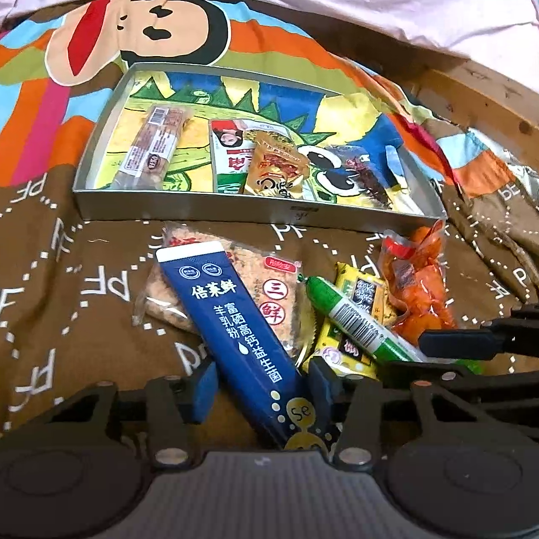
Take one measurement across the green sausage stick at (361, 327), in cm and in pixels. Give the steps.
Actual size ≈ 1.9 cm
Opposite edges: (351, 341), (370, 315)
Apparent size = sqrt((370 - 351)^2 + (341 - 315)^2) = 32 px
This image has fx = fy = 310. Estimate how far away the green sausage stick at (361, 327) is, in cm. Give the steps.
Depth = focal length * actual size / apparent size = 310 * 1.9 / 32 = 18.4 cm
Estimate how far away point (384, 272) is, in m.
0.25
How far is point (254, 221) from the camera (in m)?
0.26
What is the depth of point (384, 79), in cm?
50.3
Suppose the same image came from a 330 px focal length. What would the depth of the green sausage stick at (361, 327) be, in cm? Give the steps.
Depth = focal length * actual size / apparent size = 330 * 1.9 / 32 = 19.6 cm
